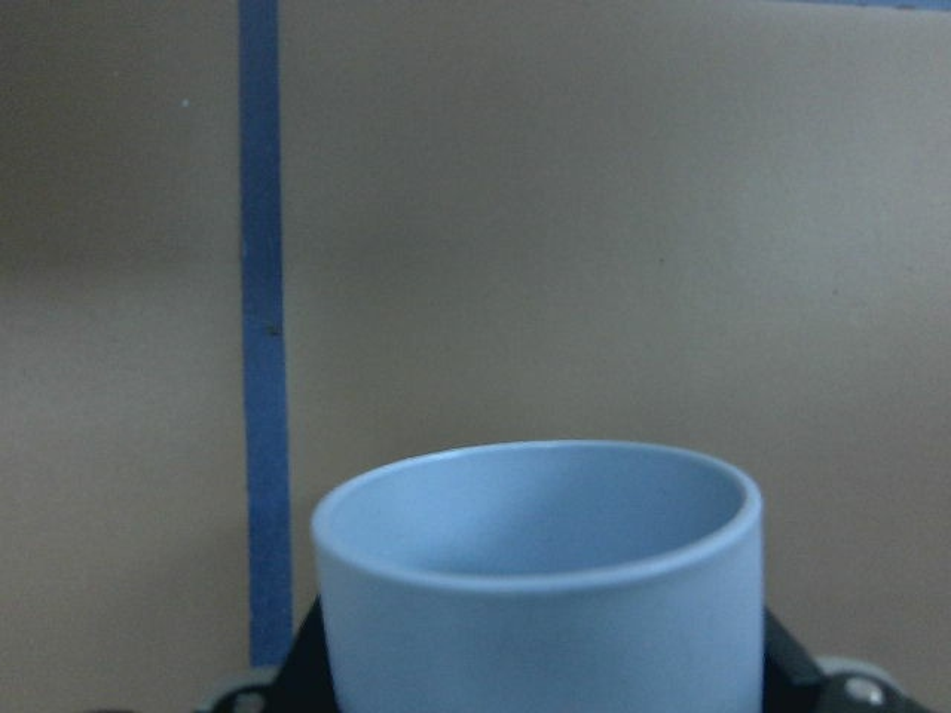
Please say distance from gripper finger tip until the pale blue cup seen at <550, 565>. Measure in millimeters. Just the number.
13
